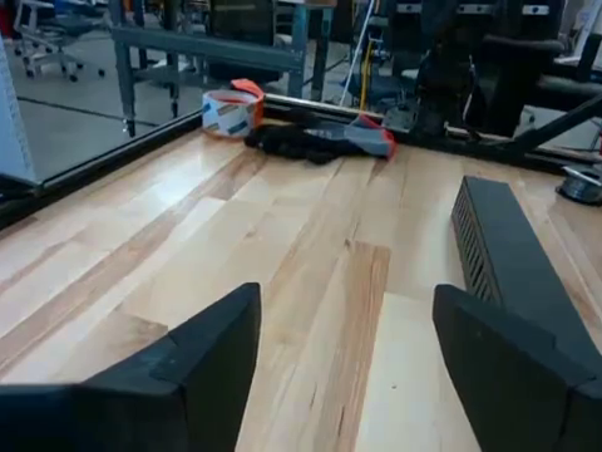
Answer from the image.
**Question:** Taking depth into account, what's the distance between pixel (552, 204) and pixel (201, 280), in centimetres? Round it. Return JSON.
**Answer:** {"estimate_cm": 47}

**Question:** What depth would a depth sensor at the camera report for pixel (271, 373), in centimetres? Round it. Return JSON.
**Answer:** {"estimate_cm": 26}

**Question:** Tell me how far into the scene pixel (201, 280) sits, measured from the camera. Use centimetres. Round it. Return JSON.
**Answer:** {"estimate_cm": 33}

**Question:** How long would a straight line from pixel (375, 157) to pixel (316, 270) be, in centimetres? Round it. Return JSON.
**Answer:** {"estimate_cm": 30}

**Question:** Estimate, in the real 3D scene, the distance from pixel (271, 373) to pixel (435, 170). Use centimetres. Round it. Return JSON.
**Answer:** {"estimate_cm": 42}

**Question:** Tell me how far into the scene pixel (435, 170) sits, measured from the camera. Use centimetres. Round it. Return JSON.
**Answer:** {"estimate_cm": 58}

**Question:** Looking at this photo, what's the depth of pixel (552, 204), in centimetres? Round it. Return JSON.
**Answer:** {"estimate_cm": 53}

